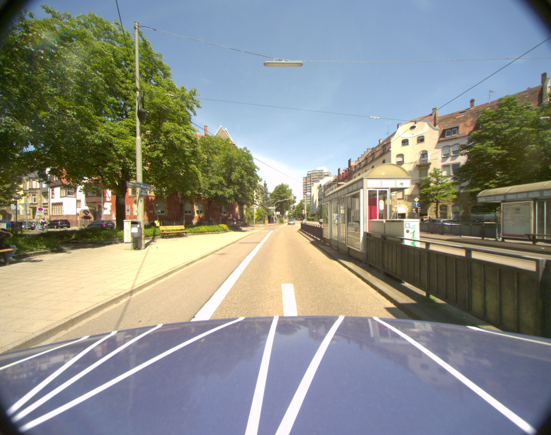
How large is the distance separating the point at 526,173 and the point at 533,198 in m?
13.1

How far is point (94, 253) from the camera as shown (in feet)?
26.7

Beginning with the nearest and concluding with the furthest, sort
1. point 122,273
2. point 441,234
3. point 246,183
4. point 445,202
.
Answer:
1. point 122,273
2. point 441,234
3. point 246,183
4. point 445,202

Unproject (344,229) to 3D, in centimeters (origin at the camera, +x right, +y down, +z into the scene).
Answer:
(258, 39, 730)

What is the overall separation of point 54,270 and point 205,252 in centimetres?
471

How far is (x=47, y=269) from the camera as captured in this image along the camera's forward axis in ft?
18.6

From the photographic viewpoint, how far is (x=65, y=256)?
297 inches

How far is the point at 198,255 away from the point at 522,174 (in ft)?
90.6

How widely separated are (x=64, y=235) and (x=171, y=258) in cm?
975

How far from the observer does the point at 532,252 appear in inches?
311

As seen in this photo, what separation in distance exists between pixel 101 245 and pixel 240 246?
689 centimetres

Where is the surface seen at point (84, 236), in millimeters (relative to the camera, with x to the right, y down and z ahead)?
(-11091, 999, 11171)

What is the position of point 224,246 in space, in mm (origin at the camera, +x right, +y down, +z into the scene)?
(-3092, 1559, 11461)

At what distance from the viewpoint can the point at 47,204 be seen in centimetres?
4417

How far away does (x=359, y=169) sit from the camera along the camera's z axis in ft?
179

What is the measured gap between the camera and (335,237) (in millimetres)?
8581

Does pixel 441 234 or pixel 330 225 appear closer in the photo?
pixel 330 225

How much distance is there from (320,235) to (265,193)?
47.2 metres

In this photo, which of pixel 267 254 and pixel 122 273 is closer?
pixel 122 273

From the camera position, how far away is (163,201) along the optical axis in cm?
3221

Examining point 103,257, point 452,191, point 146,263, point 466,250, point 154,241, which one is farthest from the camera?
point 452,191

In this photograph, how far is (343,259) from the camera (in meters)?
7.21

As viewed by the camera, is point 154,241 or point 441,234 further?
point 441,234
